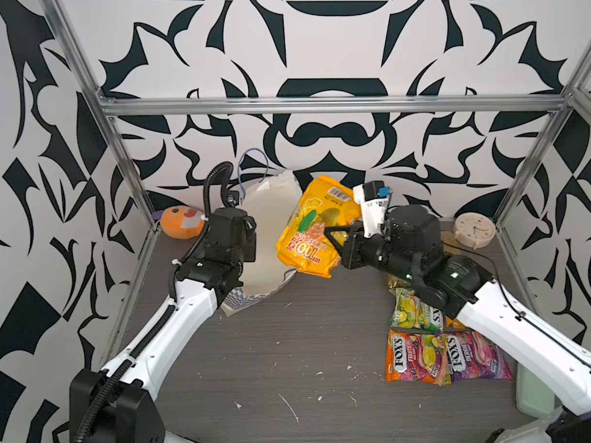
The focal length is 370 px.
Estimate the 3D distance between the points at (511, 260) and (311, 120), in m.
0.776
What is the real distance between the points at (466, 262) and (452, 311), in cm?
7.3
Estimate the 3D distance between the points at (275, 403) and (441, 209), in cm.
82.9
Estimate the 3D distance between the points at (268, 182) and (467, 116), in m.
0.572
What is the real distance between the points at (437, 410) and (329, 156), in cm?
74.5
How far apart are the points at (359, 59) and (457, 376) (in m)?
0.799
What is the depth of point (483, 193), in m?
1.199
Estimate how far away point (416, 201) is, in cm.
122.7
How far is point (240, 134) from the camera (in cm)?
104.6
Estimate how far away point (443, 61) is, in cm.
88.3
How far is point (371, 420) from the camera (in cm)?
84.0
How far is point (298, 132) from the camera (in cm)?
103.4
